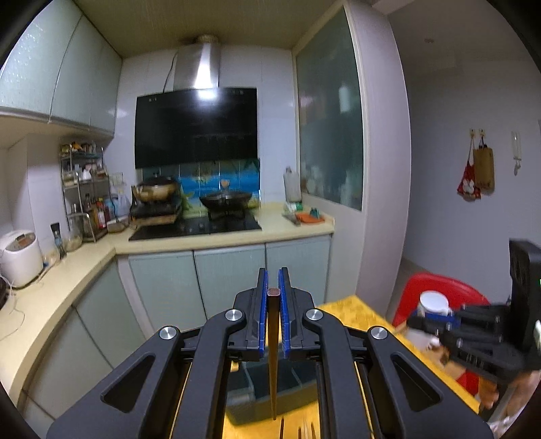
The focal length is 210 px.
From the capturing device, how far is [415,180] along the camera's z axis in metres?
1.804

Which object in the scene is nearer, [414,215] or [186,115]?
[186,115]

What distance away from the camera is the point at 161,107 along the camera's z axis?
108.6cm

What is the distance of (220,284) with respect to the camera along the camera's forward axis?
1.054 m

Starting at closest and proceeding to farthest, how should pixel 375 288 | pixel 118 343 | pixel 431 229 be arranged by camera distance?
pixel 118 343 < pixel 375 288 < pixel 431 229

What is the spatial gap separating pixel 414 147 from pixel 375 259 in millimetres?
1629

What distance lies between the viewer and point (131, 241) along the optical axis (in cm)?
91.7

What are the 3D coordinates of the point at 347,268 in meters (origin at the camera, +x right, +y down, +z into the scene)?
(0.402, 0.228, 1.024)

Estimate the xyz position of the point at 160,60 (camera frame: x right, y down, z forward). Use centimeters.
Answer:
(-83.9, -125.3, 105.3)

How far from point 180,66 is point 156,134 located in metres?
0.549

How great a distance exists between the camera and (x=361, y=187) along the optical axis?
0.868m

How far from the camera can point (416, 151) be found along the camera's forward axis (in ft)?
5.627

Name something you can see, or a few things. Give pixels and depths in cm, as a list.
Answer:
- dark utensil holder [250,402]: 22.7 cm
- white cup [434,304]: 56.2 cm
- red chair [436,287]: 66.5 cm

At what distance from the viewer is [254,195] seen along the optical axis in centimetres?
154.7

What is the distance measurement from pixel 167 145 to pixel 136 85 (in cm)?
64.5

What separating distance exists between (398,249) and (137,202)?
1.590 meters

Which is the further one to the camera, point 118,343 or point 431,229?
point 431,229

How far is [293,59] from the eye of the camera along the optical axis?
131.8 centimetres
